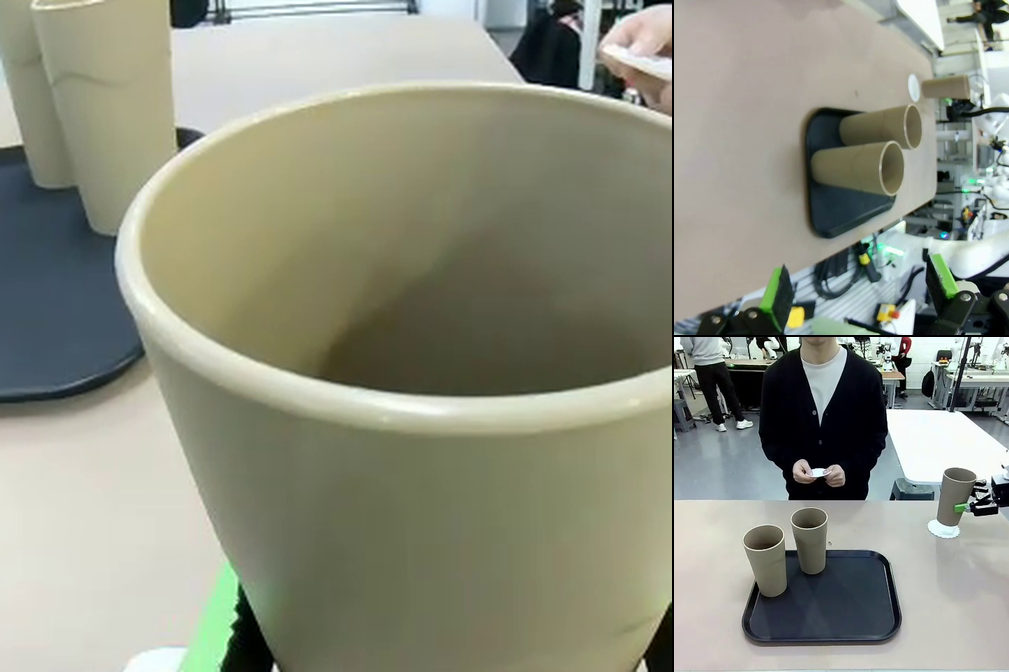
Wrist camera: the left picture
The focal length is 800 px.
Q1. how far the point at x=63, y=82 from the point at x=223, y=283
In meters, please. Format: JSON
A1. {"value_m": 0.399}

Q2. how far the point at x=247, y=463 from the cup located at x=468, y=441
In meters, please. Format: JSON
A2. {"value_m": 0.023}

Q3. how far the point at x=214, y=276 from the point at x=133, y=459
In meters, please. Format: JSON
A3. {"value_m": 0.257}

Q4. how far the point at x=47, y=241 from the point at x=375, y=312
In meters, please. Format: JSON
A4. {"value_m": 0.440}

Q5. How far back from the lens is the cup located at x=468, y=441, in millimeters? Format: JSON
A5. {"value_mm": 62}

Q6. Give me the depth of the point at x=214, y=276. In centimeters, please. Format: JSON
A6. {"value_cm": 10.9}

